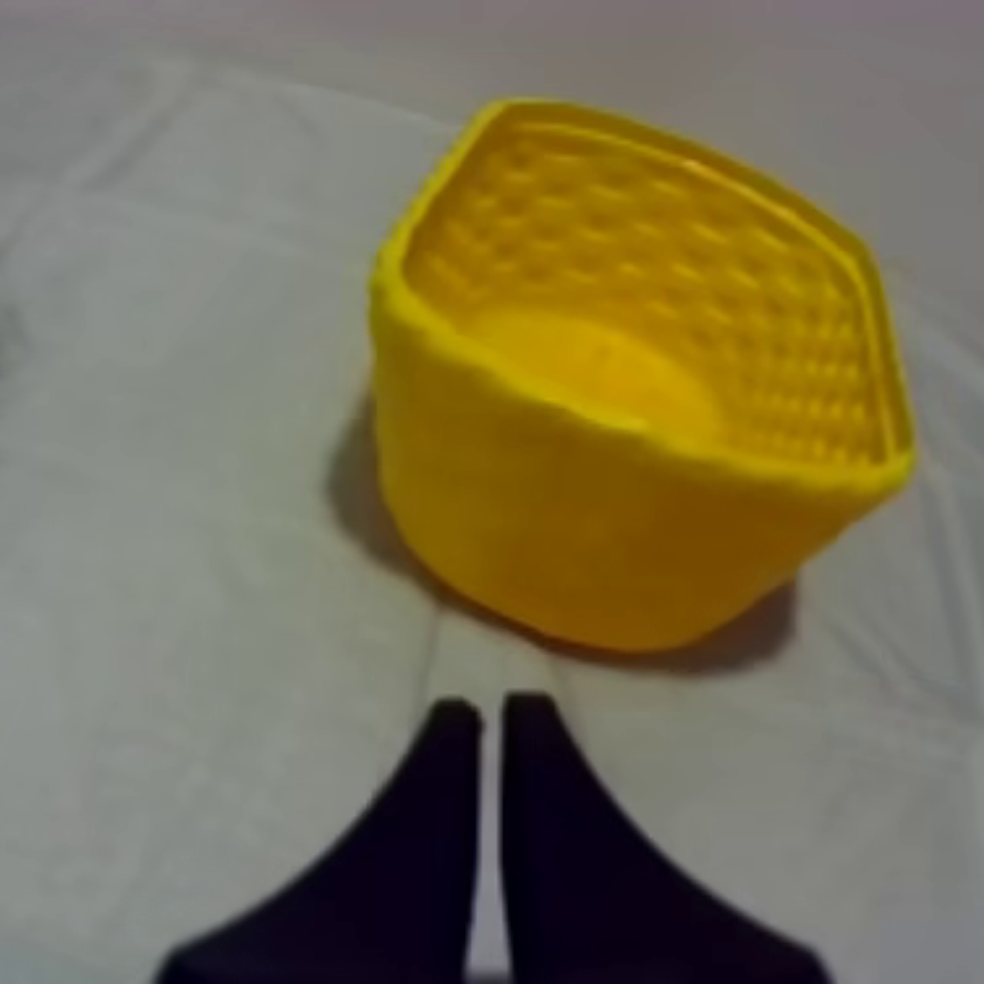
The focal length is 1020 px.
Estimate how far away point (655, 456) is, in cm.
26.8
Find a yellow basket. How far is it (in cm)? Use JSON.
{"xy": [681, 372], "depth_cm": 47.5}
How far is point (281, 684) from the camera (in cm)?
30.4
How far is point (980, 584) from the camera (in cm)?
43.9
